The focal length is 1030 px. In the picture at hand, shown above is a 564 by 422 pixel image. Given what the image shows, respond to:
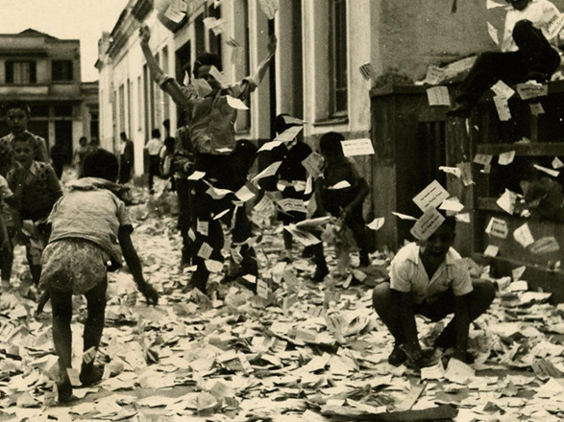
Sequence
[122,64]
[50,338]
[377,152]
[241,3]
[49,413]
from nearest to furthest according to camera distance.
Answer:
1. [49,413]
2. [50,338]
3. [377,152]
4. [241,3]
5. [122,64]

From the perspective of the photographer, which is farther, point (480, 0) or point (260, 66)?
point (480, 0)

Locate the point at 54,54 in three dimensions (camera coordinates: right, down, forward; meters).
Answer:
(-14.79, -10.21, 66.73)

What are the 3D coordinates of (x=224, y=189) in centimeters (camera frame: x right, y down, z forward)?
(-47, -18, 844)

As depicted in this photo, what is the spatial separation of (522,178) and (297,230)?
1878 millimetres

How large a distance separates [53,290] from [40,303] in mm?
222

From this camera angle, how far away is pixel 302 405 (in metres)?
5.19

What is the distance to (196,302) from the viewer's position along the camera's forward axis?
27.1 ft

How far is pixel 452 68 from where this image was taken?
10990mm

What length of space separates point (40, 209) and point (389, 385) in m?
4.24

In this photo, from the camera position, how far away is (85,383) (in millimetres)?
5679

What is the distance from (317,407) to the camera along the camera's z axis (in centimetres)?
513

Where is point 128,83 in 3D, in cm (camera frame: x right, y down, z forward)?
(-565, -468, 3777)

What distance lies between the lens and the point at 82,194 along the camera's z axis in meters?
5.62

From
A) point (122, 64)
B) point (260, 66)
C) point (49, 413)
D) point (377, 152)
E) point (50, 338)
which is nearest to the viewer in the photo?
point (49, 413)

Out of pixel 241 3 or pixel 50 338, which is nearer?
pixel 50 338

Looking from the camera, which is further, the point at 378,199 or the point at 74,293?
the point at 378,199

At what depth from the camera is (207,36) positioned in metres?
20.4

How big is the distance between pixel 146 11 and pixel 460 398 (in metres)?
25.3

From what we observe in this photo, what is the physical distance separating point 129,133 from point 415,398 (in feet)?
109

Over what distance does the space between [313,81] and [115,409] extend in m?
8.68

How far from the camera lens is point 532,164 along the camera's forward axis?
8039 mm

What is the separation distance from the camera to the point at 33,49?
216 feet
